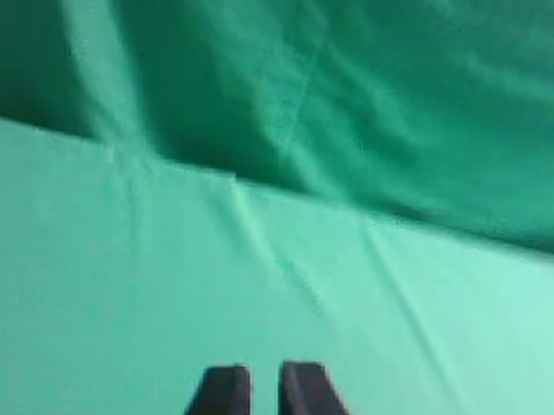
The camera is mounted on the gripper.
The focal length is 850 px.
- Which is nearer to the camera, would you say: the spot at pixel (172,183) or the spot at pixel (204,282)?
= spot at pixel (204,282)
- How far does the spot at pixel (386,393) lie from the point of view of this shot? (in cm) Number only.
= 53.8
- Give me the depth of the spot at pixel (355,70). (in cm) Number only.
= 66.0
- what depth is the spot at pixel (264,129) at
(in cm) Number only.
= 67.1
